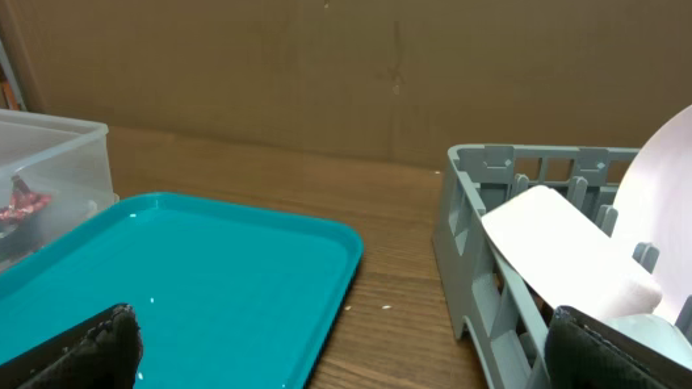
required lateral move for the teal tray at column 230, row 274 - Left
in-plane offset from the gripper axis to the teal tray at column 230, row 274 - Left by 11 cm, down by 19 cm
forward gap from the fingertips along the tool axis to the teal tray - 26 cm
